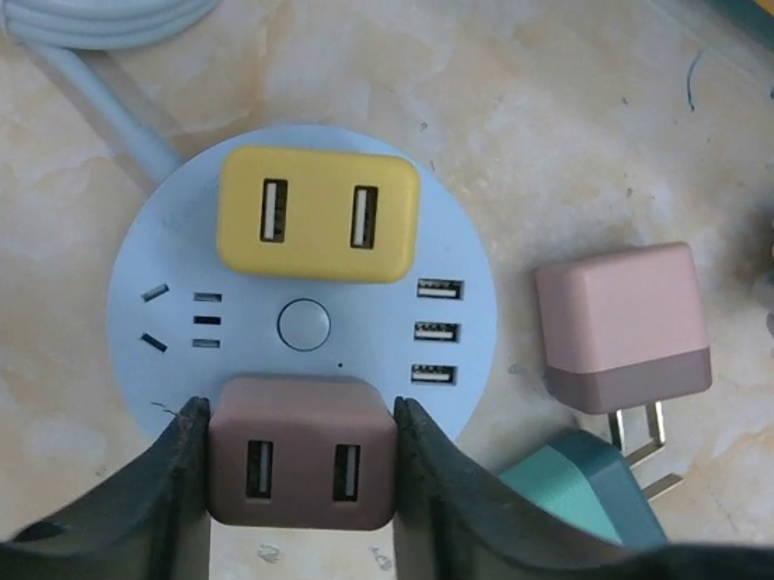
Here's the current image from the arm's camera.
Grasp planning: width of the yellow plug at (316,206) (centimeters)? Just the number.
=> 2.5
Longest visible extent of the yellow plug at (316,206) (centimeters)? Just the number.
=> 3.9
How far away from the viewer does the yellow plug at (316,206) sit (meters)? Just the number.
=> 0.119
